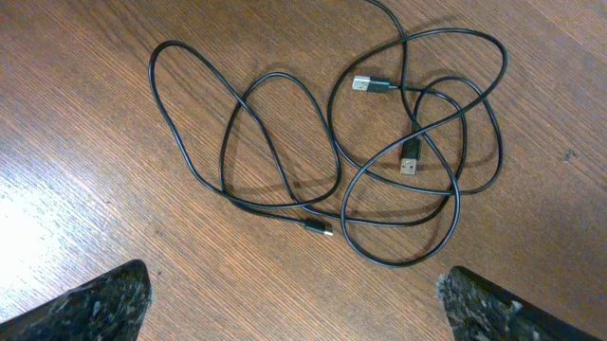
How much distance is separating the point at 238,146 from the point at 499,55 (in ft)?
0.810

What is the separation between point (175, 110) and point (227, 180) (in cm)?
7.1

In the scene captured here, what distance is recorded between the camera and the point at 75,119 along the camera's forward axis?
0.243m

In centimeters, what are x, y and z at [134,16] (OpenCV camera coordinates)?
(-14.3, -13.0, 25.6)

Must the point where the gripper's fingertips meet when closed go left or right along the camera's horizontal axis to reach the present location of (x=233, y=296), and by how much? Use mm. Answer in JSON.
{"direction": "left", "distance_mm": 53}

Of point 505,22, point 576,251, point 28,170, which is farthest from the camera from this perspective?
point 505,22

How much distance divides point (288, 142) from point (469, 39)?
0.190m

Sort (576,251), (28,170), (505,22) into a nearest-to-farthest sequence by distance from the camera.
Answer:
(28,170) → (576,251) → (505,22)

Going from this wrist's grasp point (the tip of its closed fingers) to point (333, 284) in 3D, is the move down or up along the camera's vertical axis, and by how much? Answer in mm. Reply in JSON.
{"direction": "down", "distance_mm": 56}

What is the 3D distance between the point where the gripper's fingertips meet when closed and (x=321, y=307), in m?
0.163

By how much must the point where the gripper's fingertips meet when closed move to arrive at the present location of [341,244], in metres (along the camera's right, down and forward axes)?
(0.031, 0.025, 0.152)

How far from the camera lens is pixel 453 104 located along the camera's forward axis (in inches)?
10.48

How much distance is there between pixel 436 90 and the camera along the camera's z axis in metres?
0.266

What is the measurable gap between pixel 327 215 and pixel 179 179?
4.76 inches

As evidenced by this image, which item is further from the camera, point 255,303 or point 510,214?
point 510,214

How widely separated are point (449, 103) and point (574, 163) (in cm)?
12.4

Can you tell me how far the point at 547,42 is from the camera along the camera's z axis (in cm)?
28.2

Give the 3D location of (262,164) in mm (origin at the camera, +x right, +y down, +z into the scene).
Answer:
(-34, -6, 250)

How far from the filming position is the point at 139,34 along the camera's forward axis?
10.04 inches

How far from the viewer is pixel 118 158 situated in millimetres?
242

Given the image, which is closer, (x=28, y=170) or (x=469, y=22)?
(x=28, y=170)

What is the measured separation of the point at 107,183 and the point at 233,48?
0.488 ft

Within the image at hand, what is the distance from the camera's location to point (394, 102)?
26.4cm

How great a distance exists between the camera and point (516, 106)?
0.272 meters

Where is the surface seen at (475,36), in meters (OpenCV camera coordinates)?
(0.156, -0.122, 0.277)

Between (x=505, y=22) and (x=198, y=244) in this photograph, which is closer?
(x=198, y=244)

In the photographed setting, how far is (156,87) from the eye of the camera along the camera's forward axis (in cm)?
25.0
